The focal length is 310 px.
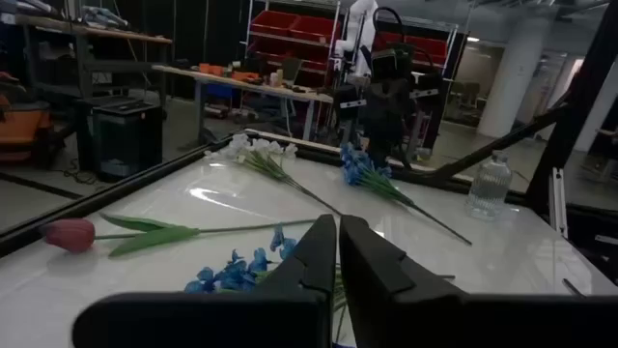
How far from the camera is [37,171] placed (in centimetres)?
224.5

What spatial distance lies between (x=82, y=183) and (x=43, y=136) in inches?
20.09

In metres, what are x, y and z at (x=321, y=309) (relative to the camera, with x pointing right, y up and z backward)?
(0.001, -0.015, -0.036)

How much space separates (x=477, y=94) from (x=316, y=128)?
2.896 m

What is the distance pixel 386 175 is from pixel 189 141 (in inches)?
120.26

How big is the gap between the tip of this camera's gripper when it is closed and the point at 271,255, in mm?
297

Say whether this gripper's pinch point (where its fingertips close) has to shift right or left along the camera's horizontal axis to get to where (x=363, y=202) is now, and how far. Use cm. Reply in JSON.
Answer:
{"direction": "right", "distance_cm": 8.8}

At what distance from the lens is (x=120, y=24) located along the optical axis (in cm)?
360.4

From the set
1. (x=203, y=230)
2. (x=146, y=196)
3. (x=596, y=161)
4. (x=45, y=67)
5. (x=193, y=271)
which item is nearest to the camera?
(x=193, y=271)

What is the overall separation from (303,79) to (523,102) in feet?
11.212

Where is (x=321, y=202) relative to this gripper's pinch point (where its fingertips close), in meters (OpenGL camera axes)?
(0.007, -0.026, -0.445)

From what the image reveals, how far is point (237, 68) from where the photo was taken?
3211 mm

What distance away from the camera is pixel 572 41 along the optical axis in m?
4.373

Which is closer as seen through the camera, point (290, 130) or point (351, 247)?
point (351, 247)

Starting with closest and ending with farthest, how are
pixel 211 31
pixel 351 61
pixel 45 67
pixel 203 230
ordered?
pixel 203 230 < pixel 351 61 < pixel 45 67 < pixel 211 31

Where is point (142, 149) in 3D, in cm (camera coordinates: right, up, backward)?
(-128.8, 21.0, -237.5)

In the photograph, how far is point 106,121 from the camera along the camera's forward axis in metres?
2.148

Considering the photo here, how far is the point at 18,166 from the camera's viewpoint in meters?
2.276

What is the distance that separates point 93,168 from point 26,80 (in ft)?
5.261

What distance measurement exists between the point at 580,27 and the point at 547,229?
214.08 inches

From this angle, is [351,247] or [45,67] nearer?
[351,247]

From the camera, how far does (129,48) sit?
3545 mm

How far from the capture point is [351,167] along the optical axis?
26.18 inches

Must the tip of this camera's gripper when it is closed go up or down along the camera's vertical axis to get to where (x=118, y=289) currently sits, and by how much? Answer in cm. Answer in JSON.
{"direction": "down", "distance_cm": 9.1}

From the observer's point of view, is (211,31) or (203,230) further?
(211,31)

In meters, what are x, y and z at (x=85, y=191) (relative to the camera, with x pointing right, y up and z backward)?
(-1.532, -0.102, -2.104)

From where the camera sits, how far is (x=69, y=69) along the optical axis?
3.360 meters
